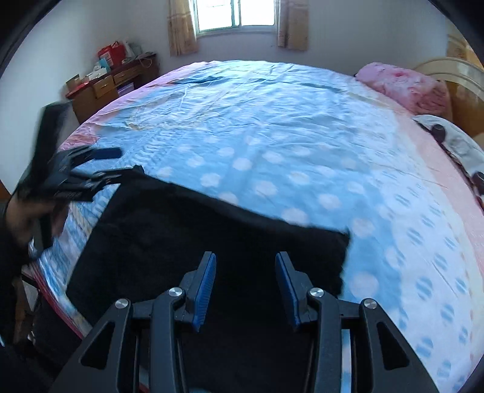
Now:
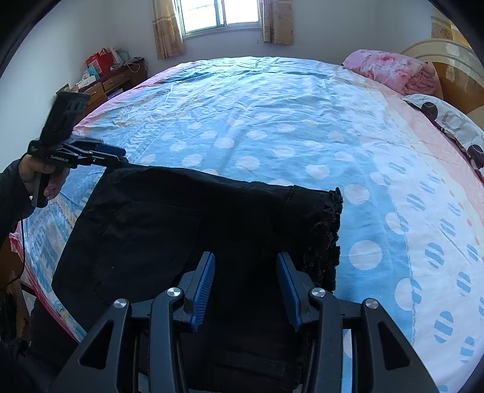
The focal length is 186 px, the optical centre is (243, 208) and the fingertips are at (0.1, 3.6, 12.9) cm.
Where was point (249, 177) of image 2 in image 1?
[265, 204]
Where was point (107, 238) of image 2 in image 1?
[121, 251]
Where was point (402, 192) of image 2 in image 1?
[404, 226]
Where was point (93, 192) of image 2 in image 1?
[109, 202]
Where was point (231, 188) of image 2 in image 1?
[256, 226]
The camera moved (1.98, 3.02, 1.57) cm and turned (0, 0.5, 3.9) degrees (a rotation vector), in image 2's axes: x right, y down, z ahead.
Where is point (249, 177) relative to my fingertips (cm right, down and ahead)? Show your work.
In image 1: (265, 204)
Lens distortion: small
With the camera's turn undone = (265, 204) rotated by (0, -0.5, -3.9) degrees = (263, 203)
Shift in y = 203 - 177 = 26 px
Pixels from centre = 203 - 208 = -5 px
Depth = (focal length * move down - pixels from centre * move ahead) / shift = (186 * 3.02 - (-5) * 1.57) / 26 = (561.72 - (-7.85)) / 26 = 569.57 / 26 = 21.9 cm
Right of the camera = (x - centre x) * depth / focal length = (249 - 243) * 21.9 / 186 = 0.7 cm
Down from the camera = (y - centre y) * depth / focal length = (177 - 208) * 21.9 / 186 = -3.6 cm
Offset = (right, down, depth) - fingertips = (0.7, -3.6, 21.9) - (0.1, 3.6, 12.9) = (0.6, -7.2, 9.0) cm
Between the fingers? no
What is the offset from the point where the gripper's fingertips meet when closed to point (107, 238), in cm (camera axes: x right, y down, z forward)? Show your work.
In image 1: (121, 251)
Lens distortion: too large to triangulate
Estimated depth ~ 15.6 cm
Right of the camera ~ -14.4 cm
Down from the camera ~ 3.3 cm
Offset = (right, down, depth) - fingertips = (-14.4, 3.3, 15.6) - (0.1, 3.6, 12.9) = (-14.5, -0.3, 2.7) cm
Between the fingers? no
